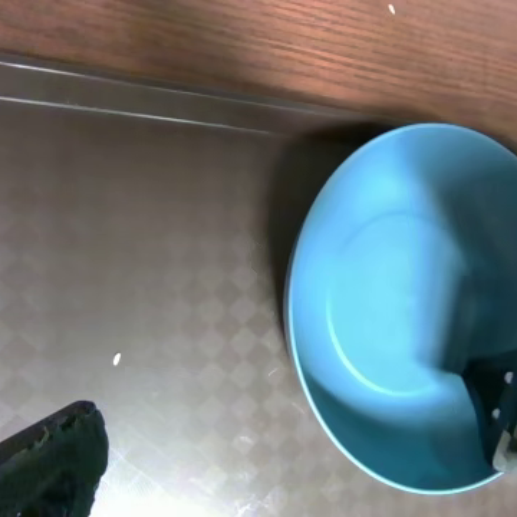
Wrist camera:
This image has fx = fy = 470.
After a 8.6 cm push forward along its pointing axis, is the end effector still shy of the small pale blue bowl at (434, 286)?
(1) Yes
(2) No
1
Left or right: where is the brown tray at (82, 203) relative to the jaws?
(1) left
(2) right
1
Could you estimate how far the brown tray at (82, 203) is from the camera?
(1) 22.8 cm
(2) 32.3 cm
1
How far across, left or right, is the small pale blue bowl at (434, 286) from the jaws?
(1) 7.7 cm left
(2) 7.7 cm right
2
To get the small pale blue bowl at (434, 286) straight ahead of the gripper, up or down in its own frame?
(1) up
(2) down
2
